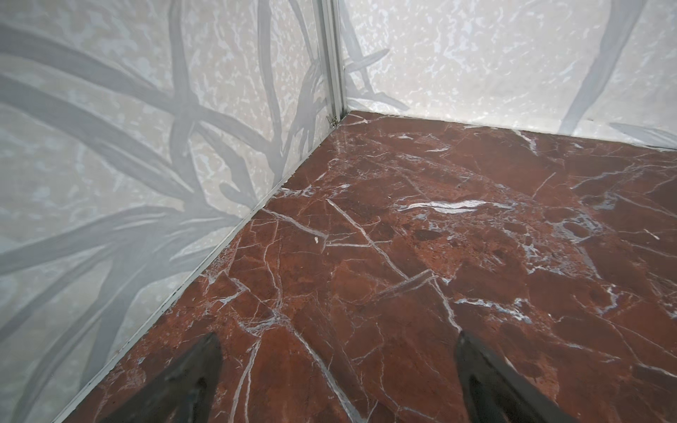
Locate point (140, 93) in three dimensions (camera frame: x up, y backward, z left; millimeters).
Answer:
(109, -237, 197)

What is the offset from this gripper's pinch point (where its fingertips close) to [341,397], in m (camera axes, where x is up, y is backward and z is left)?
(-0.077, -0.080, -0.004)

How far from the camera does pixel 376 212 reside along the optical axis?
290 millimetres

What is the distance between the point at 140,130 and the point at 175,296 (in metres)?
0.165

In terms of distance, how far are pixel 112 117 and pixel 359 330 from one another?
11.55 inches

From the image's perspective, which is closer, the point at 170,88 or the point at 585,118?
the point at 170,88

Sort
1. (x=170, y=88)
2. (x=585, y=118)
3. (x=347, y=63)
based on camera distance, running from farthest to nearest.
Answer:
(x=347, y=63)
(x=585, y=118)
(x=170, y=88)

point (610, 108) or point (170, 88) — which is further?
point (610, 108)

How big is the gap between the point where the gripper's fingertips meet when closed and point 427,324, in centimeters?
13.5

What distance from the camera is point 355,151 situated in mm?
381

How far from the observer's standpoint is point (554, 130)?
0.370 meters

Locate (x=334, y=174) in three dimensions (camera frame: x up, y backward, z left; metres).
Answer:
(0.049, -0.350, 0.005)

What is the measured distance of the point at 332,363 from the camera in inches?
7.43

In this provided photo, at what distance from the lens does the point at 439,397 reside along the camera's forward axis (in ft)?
0.546

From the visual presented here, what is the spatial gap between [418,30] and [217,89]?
0.316 m

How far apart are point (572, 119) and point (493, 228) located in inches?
10.11

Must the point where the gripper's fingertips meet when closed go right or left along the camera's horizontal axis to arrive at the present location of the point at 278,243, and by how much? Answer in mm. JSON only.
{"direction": "left", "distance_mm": 68}

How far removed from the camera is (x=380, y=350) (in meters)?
0.190

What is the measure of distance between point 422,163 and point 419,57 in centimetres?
18.9

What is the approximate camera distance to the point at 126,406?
6.1 cm

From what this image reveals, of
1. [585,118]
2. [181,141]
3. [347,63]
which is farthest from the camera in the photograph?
[347,63]

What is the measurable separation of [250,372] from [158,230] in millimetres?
193

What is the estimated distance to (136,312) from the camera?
277 millimetres

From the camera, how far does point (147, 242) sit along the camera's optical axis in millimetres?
273

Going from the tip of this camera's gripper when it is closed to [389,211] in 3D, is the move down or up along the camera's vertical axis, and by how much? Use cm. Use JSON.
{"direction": "up", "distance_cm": 5.0}

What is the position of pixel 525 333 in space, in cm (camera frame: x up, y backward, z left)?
(-9.0, -18.5, -14.7)

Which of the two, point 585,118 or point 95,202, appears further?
point 585,118
